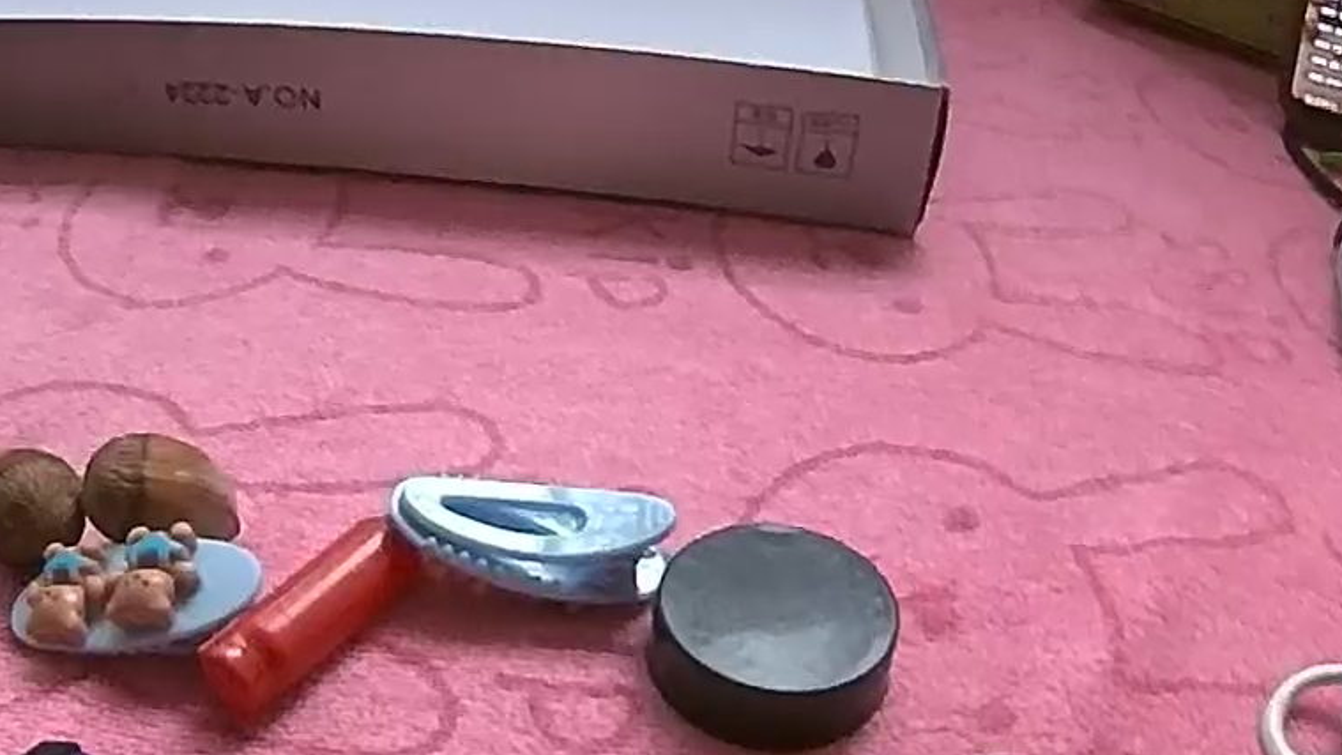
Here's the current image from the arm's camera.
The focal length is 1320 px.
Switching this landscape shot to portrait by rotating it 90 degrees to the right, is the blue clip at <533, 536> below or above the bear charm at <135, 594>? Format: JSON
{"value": "below"}

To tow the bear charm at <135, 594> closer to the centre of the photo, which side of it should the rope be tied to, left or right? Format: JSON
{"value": "right"}

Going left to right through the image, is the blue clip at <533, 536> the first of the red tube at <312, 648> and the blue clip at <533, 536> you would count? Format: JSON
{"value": "no"}

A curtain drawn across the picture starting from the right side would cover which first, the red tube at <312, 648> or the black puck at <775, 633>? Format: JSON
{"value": "the black puck"}

